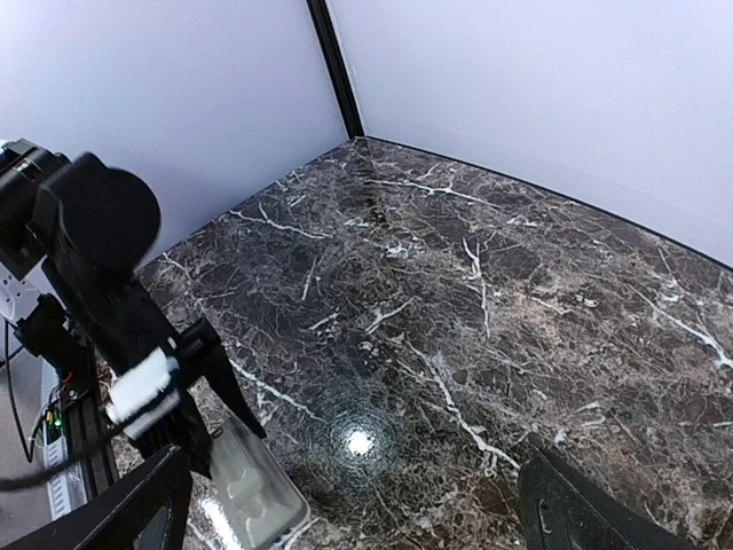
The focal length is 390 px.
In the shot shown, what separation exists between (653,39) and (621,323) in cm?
33.5

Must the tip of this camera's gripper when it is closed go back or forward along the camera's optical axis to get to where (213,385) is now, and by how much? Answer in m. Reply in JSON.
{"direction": "forward", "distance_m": 0.148}

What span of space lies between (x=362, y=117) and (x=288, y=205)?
34.0 cm

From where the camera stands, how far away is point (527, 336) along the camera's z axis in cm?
37.9

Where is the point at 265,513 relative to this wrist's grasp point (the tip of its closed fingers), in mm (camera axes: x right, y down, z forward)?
(-50, 78, 91)

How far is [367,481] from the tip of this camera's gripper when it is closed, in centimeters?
25.3

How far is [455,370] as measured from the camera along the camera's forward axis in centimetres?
37.5

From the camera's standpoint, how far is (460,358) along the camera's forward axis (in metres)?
0.384

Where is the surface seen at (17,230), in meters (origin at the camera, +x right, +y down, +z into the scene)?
(-0.207, -0.028, 0.177)

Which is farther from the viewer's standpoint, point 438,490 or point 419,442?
point 419,442

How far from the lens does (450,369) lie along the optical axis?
37.8 cm

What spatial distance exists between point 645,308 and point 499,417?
0.697 ft

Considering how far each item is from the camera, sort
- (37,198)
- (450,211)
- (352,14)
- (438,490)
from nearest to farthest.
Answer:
(37,198) → (438,490) → (450,211) → (352,14)

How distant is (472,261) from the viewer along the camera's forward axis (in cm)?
48.1

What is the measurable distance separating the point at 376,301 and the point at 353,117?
0.599 m

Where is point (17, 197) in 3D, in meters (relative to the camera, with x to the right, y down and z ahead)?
(-0.198, -0.046, 0.168)

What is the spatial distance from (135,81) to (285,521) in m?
0.744

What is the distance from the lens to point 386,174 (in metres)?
0.709

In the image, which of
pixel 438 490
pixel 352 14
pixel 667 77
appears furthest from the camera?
pixel 352 14

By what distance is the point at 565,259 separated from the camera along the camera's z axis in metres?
0.441

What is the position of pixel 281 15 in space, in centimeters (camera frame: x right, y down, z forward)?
(-16.1, -56.1, 70.8)

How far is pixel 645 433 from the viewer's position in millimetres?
263

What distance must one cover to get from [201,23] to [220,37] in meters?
0.051

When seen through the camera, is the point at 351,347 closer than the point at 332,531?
No

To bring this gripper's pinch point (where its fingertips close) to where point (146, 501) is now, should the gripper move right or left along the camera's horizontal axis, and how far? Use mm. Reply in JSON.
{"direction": "left", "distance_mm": 48}

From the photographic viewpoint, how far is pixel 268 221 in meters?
0.691

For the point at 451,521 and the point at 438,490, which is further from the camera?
the point at 438,490
